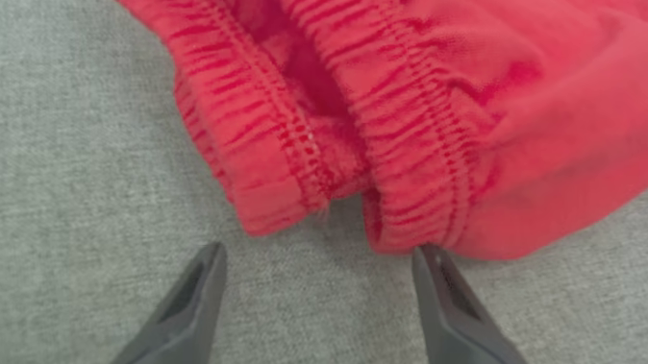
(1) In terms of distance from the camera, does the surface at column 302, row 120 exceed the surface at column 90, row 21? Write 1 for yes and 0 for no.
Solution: 0
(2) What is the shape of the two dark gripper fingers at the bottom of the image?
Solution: They are elongated and narrow towards their tips.
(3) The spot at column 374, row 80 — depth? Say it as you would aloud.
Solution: nine centimetres
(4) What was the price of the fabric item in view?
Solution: Cannot be determined from the photo.
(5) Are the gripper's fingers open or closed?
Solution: Open.
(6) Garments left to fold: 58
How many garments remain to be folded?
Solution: There are 58 garments left to fold.
